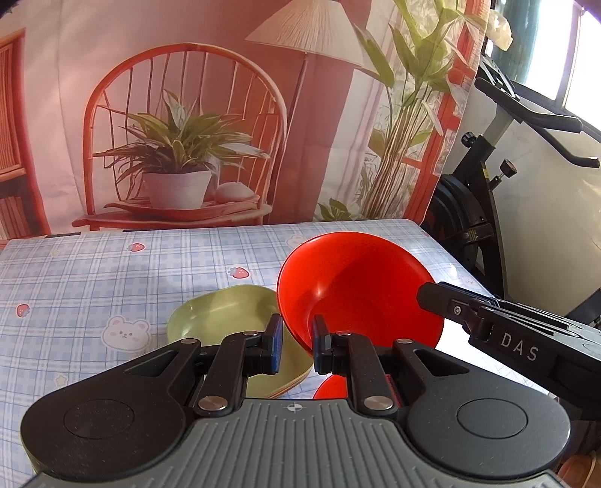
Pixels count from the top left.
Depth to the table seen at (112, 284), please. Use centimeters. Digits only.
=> 34
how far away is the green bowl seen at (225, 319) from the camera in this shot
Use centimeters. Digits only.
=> 33
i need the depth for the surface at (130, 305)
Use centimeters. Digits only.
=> 33
